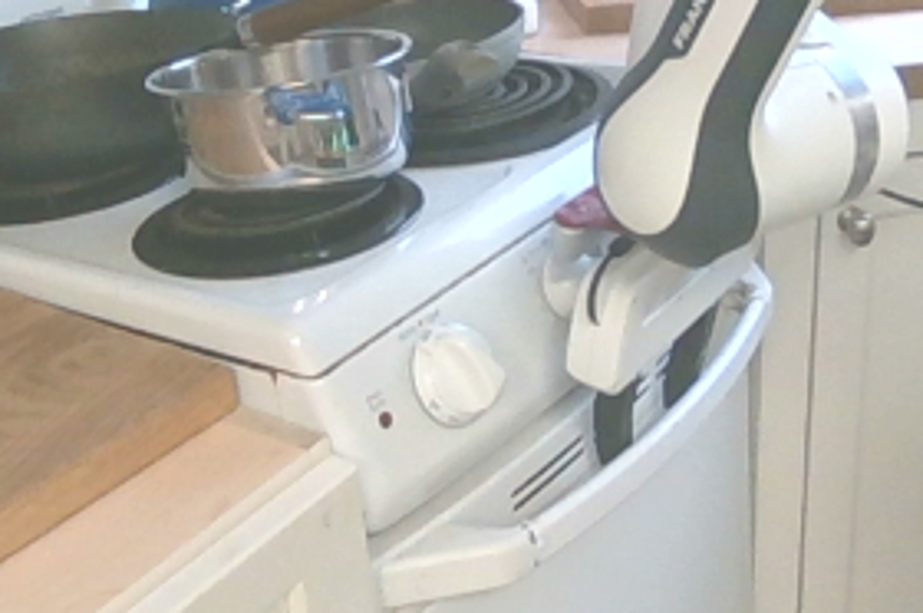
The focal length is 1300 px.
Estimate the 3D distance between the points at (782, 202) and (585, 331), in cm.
17.2
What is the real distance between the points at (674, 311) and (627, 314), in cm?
7.1
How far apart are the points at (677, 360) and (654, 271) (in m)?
0.16
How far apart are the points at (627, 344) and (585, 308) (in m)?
0.04
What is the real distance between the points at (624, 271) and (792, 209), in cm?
14.1
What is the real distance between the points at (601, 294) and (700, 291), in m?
0.12
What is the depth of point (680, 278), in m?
0.81
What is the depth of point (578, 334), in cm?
75.4
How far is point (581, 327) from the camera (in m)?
0.75
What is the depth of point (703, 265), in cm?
64.5
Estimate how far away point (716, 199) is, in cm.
61.0
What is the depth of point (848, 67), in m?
0.67
